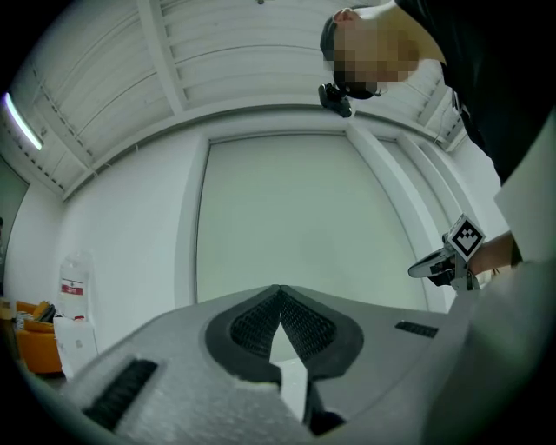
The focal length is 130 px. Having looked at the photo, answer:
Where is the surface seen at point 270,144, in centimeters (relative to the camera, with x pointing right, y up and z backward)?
(-7.6, 78.9, -122.1)

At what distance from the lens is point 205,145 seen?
1104 mm

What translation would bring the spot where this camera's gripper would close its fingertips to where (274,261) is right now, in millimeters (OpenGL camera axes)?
(-31, -170, -620)

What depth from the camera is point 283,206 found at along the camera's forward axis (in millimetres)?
894

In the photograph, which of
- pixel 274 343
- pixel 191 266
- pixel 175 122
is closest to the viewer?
pixel 274 343

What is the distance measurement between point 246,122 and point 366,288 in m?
1.76

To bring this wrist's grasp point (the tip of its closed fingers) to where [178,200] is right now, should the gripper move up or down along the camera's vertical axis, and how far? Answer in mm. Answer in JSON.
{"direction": "up", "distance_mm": 188}

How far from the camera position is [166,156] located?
908 millimetres

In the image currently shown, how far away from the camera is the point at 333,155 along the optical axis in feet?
3.90

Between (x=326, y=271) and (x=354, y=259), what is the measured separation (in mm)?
215

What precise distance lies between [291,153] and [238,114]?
814 mm

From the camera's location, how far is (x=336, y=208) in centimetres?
90.5

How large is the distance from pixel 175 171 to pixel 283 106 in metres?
1.40

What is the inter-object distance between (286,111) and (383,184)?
1290 mm

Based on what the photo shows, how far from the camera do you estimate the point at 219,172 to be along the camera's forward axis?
103.2 cm

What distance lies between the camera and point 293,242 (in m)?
0.78

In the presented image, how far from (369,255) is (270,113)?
1.64 meters

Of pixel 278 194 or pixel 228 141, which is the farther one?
pixel 228 141

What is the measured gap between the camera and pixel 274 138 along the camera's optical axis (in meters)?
1.28

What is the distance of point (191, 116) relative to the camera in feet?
3.34

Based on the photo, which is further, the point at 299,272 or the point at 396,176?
the point at 396,176

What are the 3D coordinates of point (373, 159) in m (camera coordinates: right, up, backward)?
(0.964, 0.631, -1.075)

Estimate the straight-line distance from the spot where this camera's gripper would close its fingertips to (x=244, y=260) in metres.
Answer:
0.67

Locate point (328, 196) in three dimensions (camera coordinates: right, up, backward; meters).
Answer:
(0.384, 0.191, -0.946)

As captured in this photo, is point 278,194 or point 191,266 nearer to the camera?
point 191,266

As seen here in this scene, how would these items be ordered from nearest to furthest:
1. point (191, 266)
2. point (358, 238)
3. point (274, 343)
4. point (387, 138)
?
point (274, 343), point (191, 266), point (358, 238), point (387, 138)

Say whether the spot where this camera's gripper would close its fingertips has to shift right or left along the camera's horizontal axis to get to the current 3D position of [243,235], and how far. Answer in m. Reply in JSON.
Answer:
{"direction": "left", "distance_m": 0.221}
